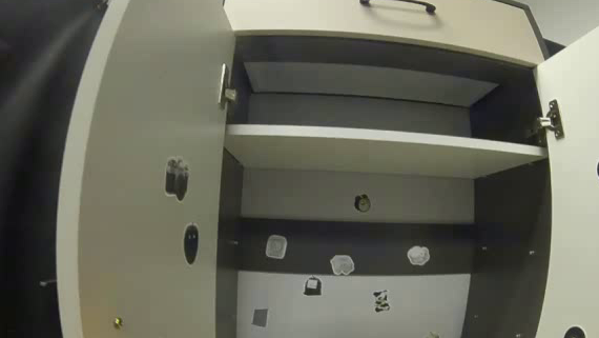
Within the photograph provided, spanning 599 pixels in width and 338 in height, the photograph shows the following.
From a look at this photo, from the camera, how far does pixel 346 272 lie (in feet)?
1.978

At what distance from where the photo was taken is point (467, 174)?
0.599m

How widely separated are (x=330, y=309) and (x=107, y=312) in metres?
0.509

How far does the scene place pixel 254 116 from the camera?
0.657m

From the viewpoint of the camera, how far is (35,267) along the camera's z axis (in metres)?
0.488

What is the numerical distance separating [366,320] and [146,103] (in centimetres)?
58.3

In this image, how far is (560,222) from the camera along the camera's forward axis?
37.0cm

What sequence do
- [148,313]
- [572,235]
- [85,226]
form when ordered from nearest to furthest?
1. [85,226]
2. [148,313]
3. [572,235]

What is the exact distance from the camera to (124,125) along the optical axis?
7.33 inches

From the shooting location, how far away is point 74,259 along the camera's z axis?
134 millimetres

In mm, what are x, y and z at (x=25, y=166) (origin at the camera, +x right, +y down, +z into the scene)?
(-534, -21, 500)

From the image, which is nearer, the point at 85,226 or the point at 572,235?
the point at 85,226

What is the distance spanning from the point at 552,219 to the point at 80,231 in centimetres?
55.0

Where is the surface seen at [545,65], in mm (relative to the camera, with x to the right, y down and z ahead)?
(385, -195, 401)

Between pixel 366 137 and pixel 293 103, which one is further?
pixel 293 103

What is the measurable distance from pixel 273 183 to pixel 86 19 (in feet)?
2.293

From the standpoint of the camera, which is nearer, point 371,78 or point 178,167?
point 178,167

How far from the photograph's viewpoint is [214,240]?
1.372 feet

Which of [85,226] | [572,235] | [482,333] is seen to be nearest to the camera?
[85,226]

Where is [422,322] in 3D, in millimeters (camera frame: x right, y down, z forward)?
(255, 346, 582)

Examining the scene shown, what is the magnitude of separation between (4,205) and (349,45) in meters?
0.671

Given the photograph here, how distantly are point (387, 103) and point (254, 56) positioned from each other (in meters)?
0.296

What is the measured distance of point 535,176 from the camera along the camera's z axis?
0.445 m
